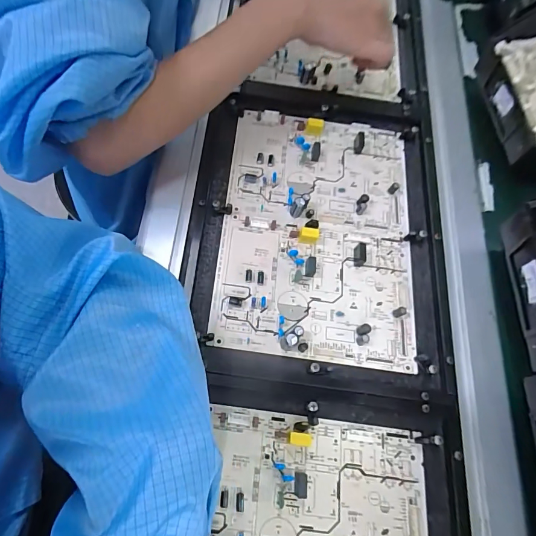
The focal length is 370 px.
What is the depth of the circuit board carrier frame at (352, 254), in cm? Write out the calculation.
Opposite edges: (318, 92), (318, 386)
Actual size ≈ 31.1 cm
Apparent size = 386 - 92 = 294 px
Depth = focal length · actual size / apparent size = 370 · 31.1 / 294 = 39.1 cm
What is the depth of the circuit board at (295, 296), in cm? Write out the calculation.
Opposite edges: (214, 278), (412, 304)
Actual size ≈ 19.7 cm
Apparent size = √((412 - 214)² + (304 - 278)²) = 200 px
Depth = focal length · actual size / apparent size = 370 · 19.7 / 200 = 36.4 cm
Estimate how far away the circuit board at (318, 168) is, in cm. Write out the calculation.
Opposite edges: (230, 171), (407, 192)
Actual size ≈ 20.3 cm
Apparent size = √((407 - 230)² + (192 - 171)²) = 178 px
Depth = focal length · actual size / apparent size = 370 · 20.3 / 178 = 42.2 cm
